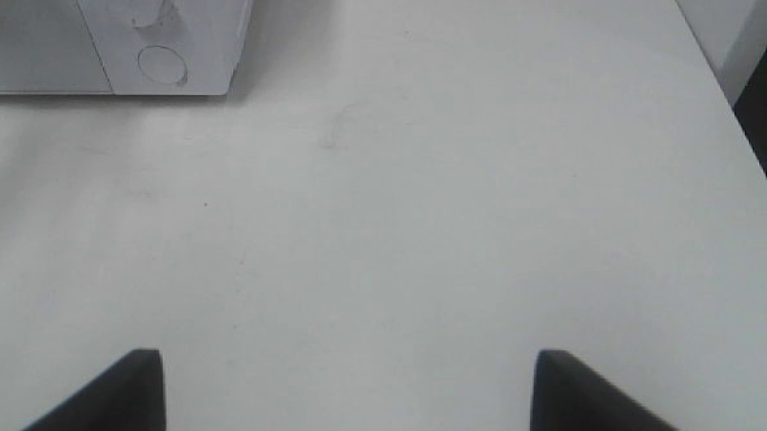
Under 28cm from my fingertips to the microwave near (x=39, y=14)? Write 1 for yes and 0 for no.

0

